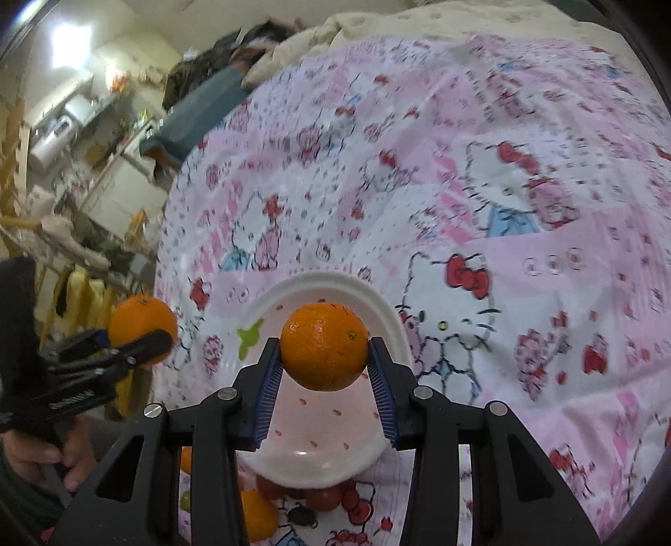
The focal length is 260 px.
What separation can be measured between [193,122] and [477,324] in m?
0.620

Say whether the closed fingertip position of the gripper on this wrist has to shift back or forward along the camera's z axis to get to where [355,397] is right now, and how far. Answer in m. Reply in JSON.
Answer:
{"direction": "forward", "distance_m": 0.073}

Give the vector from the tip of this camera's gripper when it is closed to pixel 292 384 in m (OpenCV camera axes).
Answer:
(-0.033, 0.065, 0.106)

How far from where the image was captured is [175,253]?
43.6 cm

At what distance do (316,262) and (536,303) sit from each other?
0.713 ft

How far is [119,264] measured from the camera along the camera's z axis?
1696 mm

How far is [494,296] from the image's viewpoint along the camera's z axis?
0.554 ft

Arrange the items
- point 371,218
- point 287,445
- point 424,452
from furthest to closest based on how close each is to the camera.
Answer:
point 371,218 > point 287,445 > point 424,452

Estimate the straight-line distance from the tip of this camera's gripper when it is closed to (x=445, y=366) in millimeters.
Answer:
103

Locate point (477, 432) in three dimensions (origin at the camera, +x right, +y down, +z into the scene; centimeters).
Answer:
(4.8, 4.9, 6.1)

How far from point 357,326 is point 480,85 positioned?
1.246 ft

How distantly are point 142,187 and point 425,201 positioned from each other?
2.711 meters

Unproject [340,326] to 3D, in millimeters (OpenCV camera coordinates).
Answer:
(7, 20, 112)

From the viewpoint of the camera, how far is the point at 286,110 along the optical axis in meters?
0.462

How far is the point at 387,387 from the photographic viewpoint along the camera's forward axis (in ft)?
0.277

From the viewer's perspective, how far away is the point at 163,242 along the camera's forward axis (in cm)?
42.5

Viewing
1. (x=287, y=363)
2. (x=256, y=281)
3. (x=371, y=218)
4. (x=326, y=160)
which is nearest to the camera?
(x=287, y=363)

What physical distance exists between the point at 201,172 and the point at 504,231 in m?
0.502

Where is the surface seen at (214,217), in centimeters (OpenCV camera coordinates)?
(-18.3, -10.3, 39.2)

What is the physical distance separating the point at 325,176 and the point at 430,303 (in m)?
0.219

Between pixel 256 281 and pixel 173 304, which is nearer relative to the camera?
pixel 256 281

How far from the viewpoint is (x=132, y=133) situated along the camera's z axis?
6.049 ft

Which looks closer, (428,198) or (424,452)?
(424,452)

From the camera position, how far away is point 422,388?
0.077 meters

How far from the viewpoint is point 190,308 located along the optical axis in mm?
328

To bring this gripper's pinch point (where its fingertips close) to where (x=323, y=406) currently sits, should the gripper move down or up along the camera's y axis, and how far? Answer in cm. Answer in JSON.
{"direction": "down", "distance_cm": 7.6}

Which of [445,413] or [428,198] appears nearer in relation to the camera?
[445,413]
